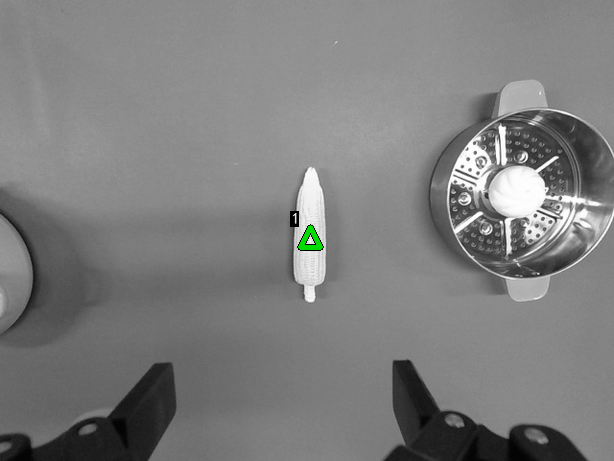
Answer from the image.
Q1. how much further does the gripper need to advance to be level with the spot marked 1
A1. 0.384 m from the fingertips.

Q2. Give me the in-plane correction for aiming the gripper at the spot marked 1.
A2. The offset is 0.016 m to the right and 0.007 m up.

